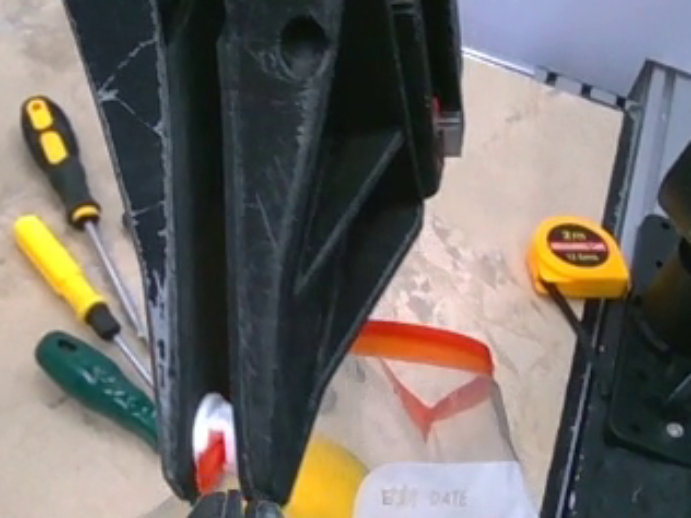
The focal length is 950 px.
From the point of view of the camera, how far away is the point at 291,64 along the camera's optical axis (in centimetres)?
15.8

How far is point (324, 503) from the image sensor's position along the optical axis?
0.241 meters

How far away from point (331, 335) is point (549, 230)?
45.3cm

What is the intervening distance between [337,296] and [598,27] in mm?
672

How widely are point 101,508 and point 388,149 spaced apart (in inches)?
12.38

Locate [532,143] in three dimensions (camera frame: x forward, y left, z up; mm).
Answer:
(714, -136, 83)

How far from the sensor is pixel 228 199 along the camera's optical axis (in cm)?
16.4

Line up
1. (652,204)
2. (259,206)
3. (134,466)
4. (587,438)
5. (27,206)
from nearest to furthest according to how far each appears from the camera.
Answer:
1. (259,206)
2. (134,466)
3. (587,438)
4. (27,206)
5. (652,204)

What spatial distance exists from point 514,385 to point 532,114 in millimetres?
266

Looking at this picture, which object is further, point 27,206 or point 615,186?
point 615,186

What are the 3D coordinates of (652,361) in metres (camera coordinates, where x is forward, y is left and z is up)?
(0.564, -0.181, -0.062)

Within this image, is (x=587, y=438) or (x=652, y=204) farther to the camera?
(x=652, y=204)

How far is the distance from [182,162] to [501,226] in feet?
1.619

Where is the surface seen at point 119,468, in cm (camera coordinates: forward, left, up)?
(45.8, 11.3, -10.5)

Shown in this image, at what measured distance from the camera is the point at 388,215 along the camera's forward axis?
20.5 centimetres

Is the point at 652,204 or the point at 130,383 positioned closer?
the point at 130,383

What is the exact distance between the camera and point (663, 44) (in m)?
0.796

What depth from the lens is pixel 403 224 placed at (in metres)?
0.207

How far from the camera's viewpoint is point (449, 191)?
25.80 inches

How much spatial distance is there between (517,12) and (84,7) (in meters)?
0.690

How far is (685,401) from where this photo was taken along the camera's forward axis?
544 mm

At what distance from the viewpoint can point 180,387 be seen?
0.548ft

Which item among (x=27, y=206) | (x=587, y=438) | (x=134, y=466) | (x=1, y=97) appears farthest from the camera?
(x=1, y=97)
